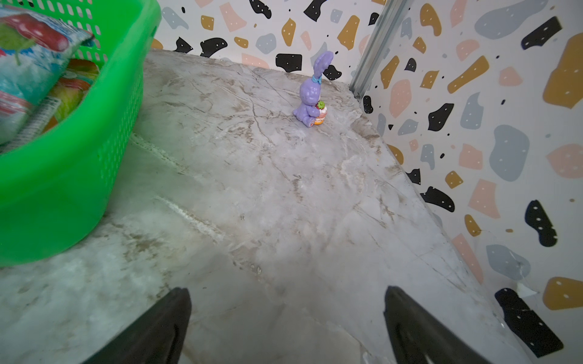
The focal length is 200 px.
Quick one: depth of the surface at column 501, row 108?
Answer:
around 242 mm
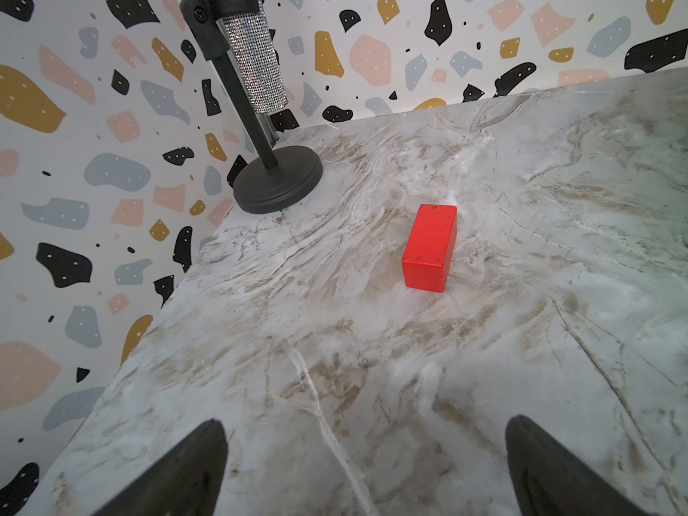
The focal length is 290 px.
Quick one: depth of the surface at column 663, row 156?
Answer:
around 222 mm
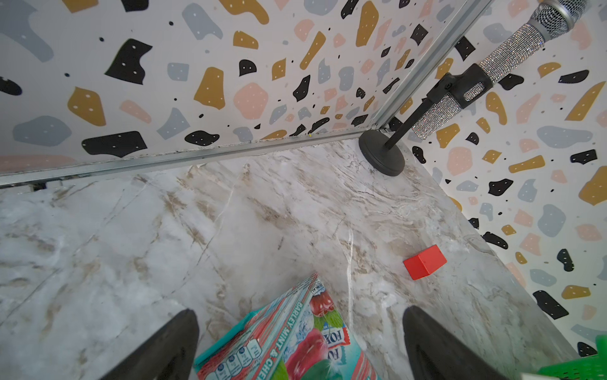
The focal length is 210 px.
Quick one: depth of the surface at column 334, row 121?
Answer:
around 484 mm
